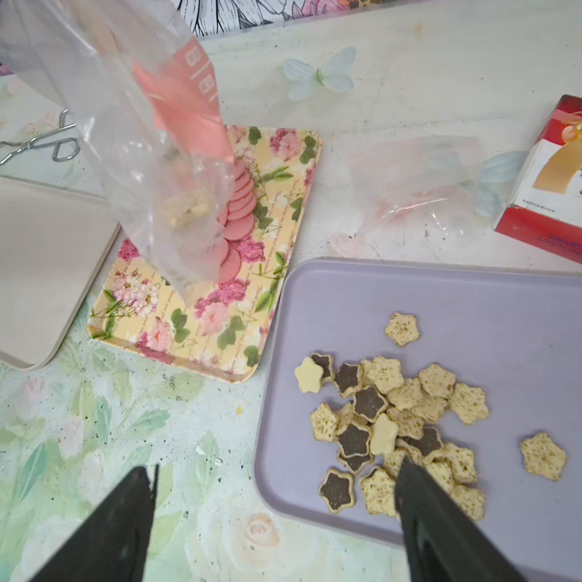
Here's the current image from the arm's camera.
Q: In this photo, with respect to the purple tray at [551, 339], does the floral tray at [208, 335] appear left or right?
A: left
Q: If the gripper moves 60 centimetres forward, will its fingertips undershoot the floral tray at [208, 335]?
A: no
